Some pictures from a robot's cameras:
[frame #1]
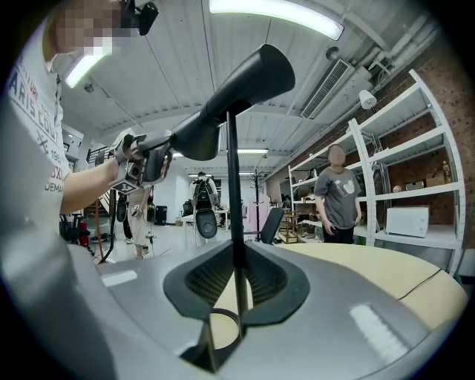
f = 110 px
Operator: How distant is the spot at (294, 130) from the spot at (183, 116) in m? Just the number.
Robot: 2.68
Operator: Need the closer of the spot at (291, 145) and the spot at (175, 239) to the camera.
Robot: spot at (175, 239)
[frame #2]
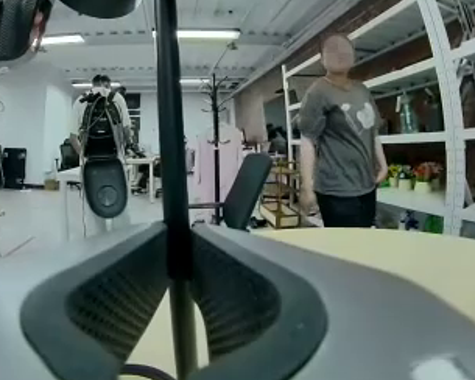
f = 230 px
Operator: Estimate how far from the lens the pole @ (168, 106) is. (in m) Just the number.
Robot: 0.10
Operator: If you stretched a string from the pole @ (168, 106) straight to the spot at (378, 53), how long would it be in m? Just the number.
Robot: 2.72
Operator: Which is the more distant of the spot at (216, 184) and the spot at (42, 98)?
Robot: spot at (42, 98)
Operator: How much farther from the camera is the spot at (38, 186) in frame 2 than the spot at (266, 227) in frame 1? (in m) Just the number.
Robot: 2.66
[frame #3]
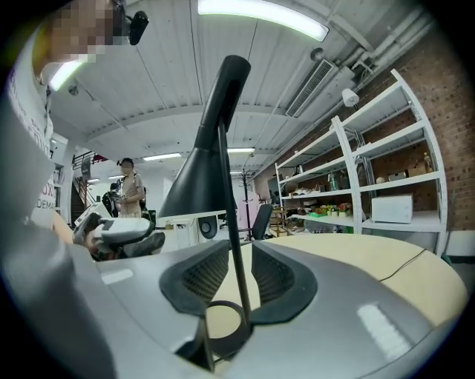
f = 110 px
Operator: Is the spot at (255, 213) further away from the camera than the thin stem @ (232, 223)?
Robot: yes
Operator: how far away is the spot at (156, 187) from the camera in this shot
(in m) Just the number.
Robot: 4.32
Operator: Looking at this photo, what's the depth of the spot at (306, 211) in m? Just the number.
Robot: 2.11
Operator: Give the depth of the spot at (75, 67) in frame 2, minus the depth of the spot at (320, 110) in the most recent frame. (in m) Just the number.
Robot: 2.04
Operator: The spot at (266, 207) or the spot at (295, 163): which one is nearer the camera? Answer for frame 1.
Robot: spot at (266, 207)
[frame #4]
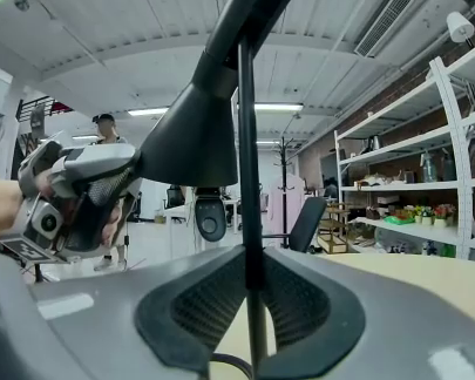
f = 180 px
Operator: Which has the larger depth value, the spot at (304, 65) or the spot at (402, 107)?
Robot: spot at (304, 65)
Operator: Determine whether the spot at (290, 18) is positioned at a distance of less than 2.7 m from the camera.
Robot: yes
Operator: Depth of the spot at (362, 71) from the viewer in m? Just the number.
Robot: 2.03
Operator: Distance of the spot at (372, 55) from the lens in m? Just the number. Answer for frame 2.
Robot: 2.07
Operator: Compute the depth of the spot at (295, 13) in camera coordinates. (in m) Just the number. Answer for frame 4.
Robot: 1.26
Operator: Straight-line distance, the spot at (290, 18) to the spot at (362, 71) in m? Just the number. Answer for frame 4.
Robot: 1.62
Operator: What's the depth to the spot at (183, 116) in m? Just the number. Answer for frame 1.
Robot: 1.83
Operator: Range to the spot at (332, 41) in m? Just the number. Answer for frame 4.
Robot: 1.54
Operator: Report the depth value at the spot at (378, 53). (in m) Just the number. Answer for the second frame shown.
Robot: 2.01
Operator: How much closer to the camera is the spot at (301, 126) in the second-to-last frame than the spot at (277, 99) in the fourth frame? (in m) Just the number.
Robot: 0.66
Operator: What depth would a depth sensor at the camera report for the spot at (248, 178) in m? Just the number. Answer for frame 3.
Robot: 5.55
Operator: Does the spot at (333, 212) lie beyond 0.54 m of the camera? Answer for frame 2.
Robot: yes
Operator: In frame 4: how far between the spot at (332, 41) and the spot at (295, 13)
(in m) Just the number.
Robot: 0.63
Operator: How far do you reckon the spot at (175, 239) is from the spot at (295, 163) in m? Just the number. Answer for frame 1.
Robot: 4.62
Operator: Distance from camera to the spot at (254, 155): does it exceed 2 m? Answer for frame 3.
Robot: yes
